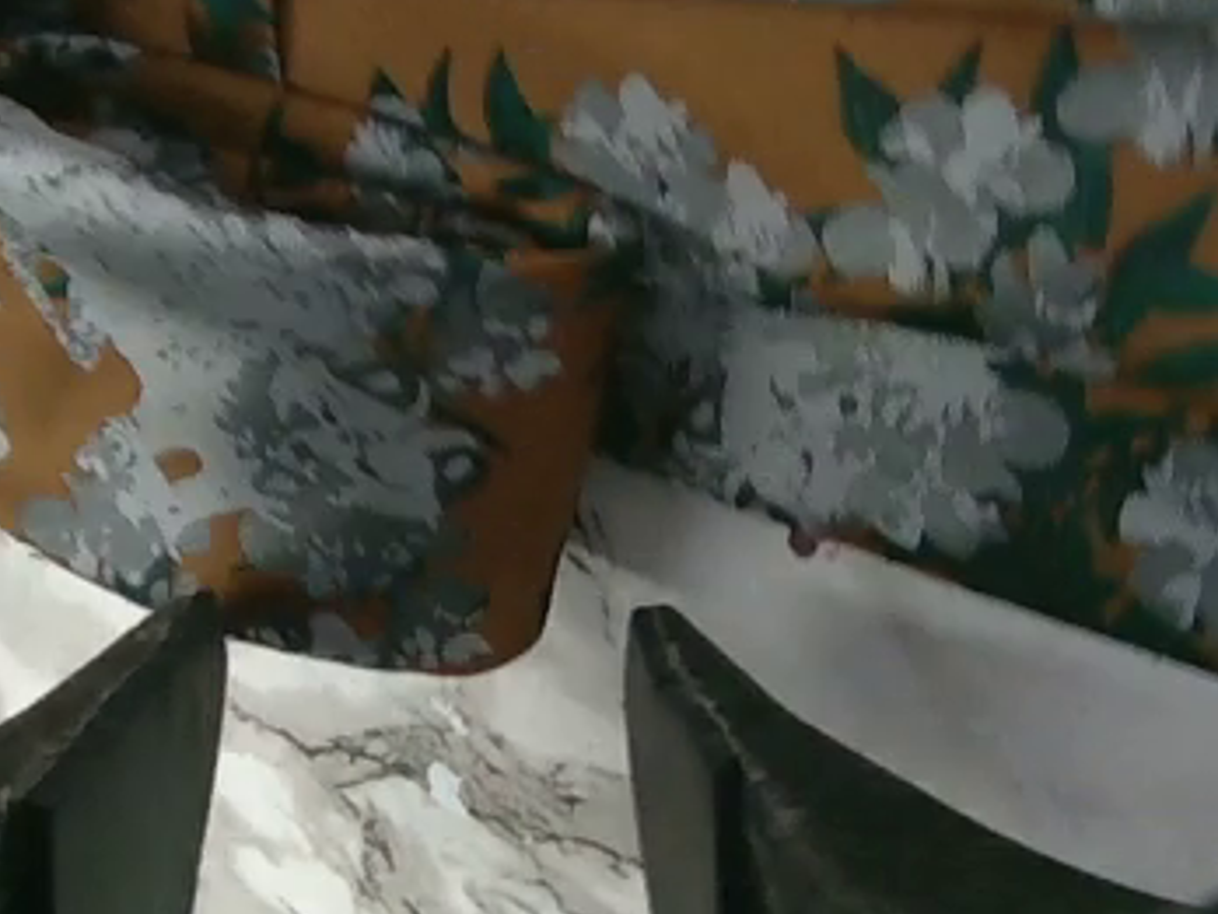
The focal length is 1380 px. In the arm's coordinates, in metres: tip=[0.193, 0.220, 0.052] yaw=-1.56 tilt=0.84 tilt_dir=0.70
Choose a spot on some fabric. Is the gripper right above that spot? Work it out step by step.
Fabric: at (1086, 250)
Going straight down, the gripper lands at: (441, 623)
Gap right in the image ~ 0.058 m
Gap up in the image ~ 0.041 m
Image right, in the arm's axes = (cos(yaw), sin(yaw)) = (cos(-1.56), sin(-1.56)) = (0.011, -1.000)
Image up, in the arm's axes = (-sin(yaw), cos(yaw)) = (1.000, 0.011)
Move = gap right * image right + gap up * image up = 0.058 * (0.011, -1.000) + 0.041 * (1.000, 0.011) = (0.042, -0.058) m
New position = tip + move = (0.193, 0.220) + (0.042, -0.058) = (0.235, 0.162) m
Length of the move = sqrt(0.042**2 + (-0.058)**2) = 0.072 m
Lined up (within 0.02 m)? 0.072 >= 0.02, so no
